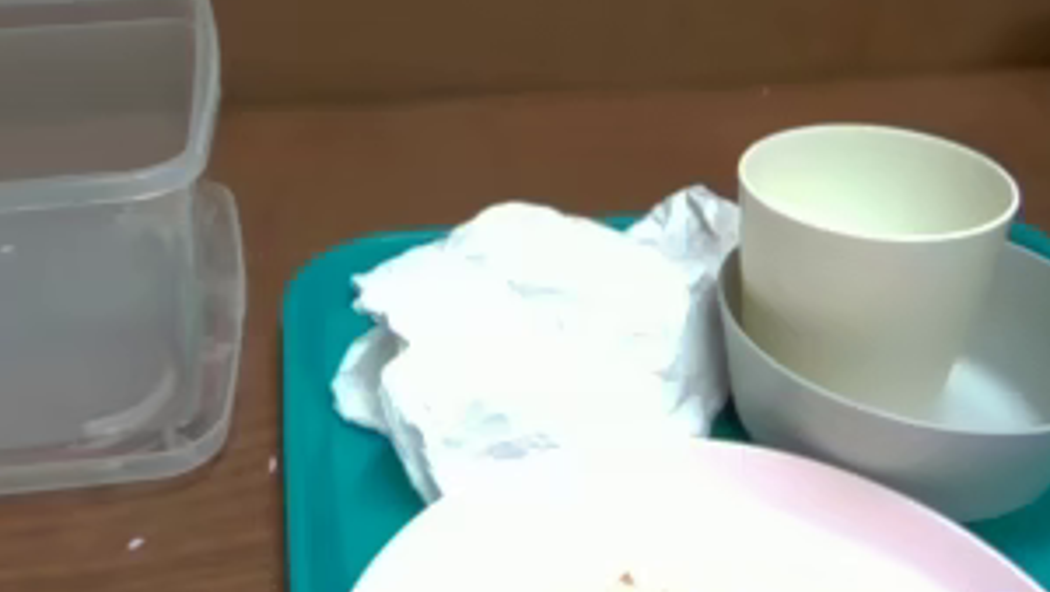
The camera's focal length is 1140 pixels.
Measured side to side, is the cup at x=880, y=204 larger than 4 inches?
no
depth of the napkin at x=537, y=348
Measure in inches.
Looks like 14.2 inches.
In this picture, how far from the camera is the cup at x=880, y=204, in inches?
It's 14.0 inches away.
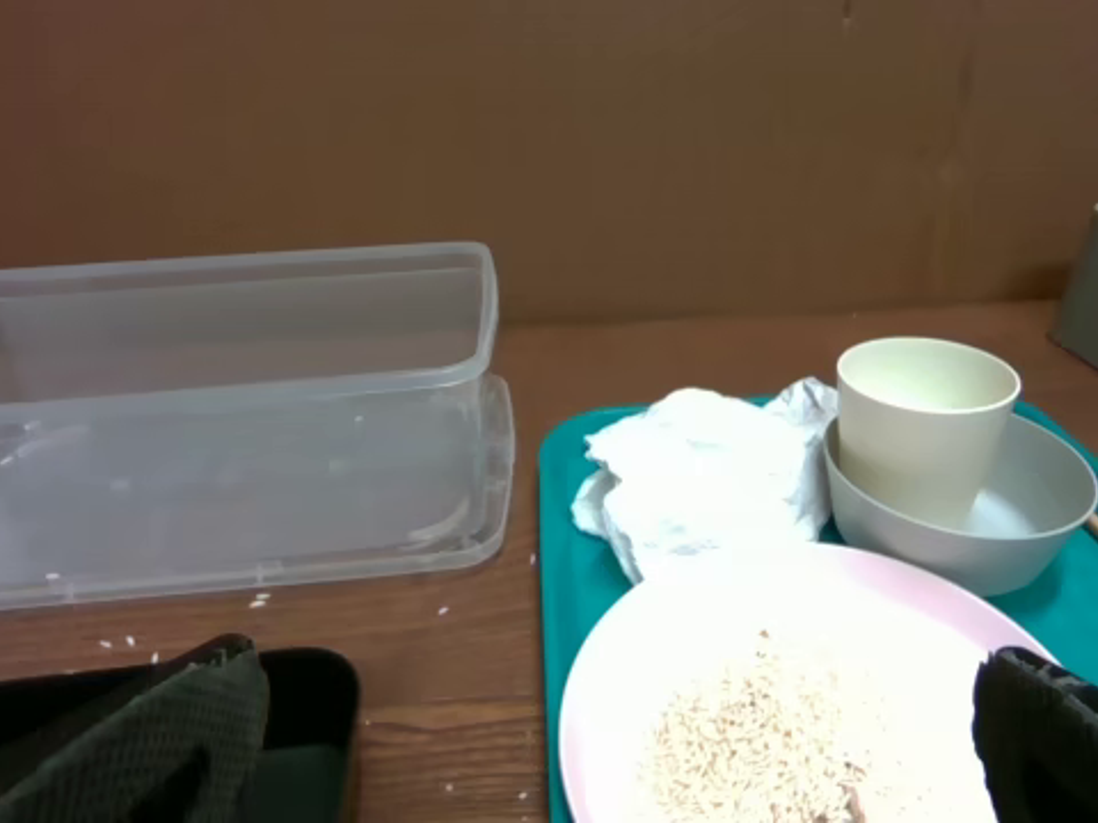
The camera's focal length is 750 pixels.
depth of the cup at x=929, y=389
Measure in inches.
Looks like 14.0 inches.
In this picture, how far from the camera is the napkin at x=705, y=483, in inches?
It's 14.2 inches away.
